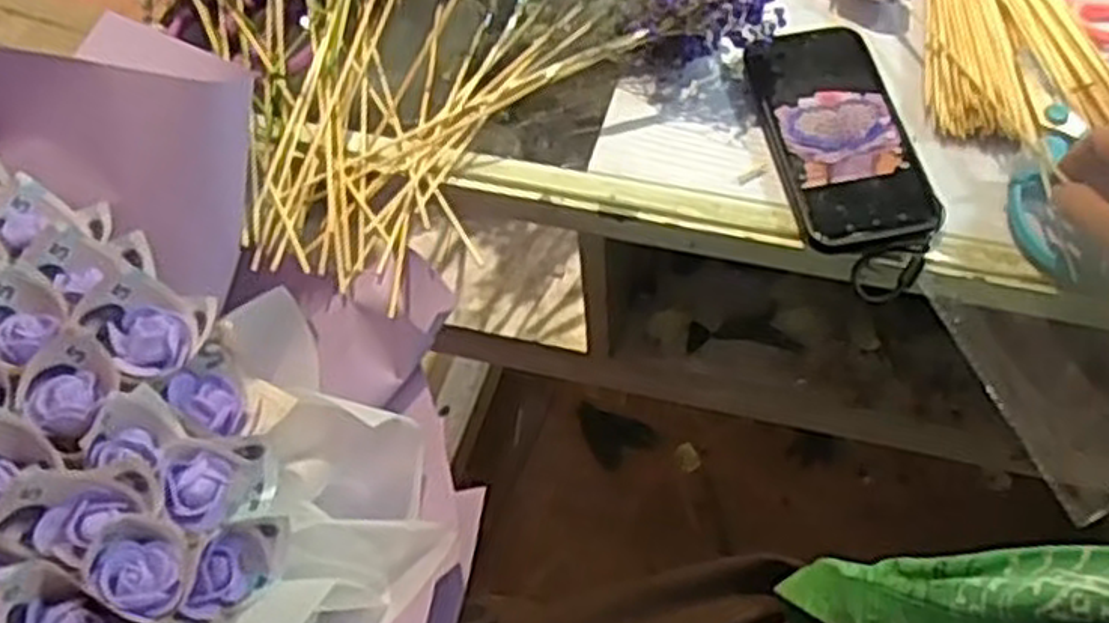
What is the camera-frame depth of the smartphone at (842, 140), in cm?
59.4
